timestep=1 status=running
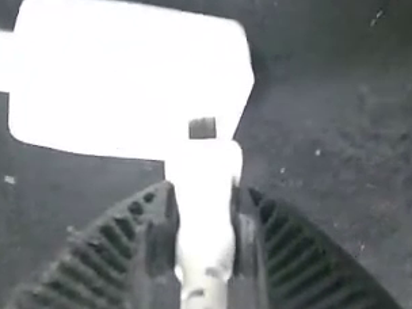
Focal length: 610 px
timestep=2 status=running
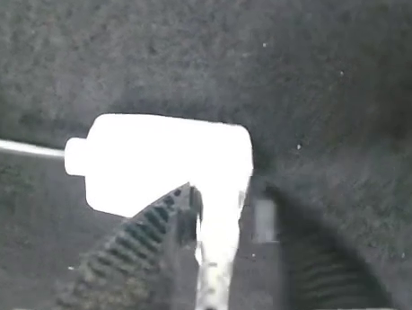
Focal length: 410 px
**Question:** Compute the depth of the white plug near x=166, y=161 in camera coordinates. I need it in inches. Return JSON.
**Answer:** {"answer_in": 5.2}

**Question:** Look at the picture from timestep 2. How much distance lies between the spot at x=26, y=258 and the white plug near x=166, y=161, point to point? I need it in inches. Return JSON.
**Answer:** {"answer_in": 3.3}

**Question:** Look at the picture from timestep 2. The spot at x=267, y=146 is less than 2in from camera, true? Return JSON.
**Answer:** {"answer": false}

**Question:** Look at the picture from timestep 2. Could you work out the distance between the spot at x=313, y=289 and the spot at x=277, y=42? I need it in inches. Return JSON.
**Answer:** {"answer_in": 2.6}

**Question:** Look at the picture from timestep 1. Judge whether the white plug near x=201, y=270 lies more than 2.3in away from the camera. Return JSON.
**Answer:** {"answer": true}

